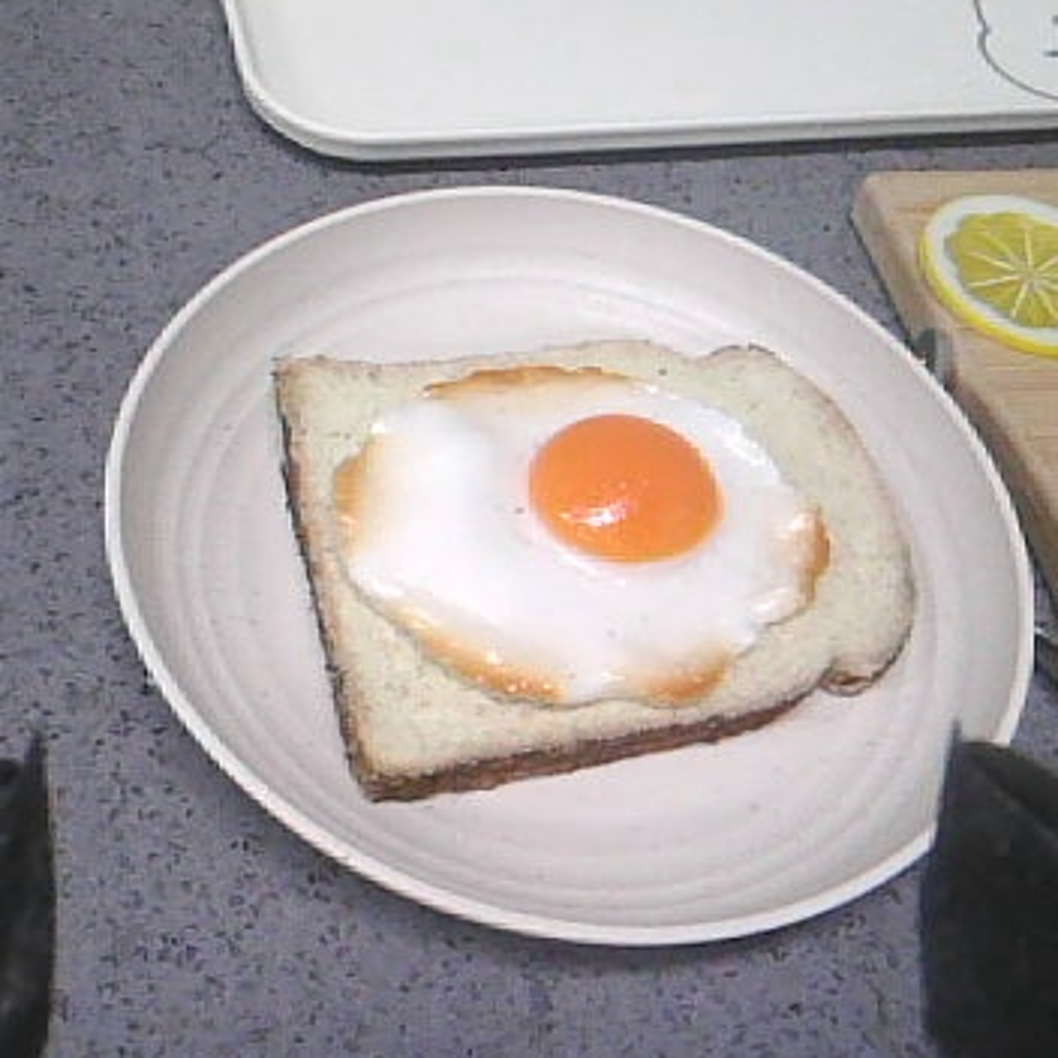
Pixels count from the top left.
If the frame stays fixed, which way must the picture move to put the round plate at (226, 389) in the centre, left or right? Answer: Right
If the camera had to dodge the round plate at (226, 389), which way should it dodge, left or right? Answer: Right
